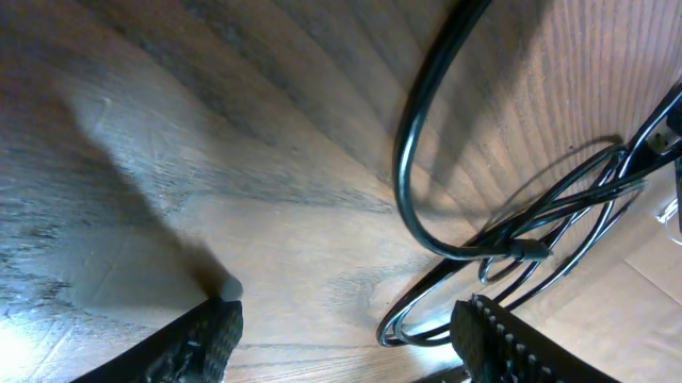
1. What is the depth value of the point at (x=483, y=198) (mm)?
About 138 mm.
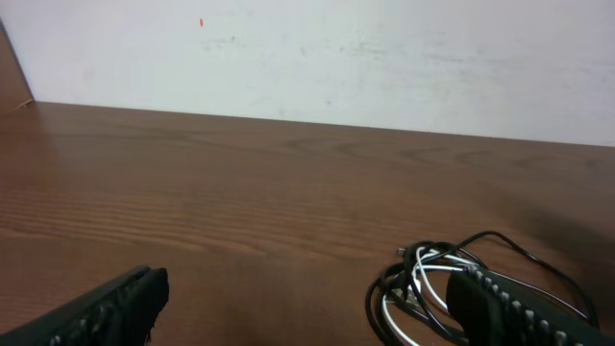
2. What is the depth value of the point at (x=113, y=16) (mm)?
About 491 mm.
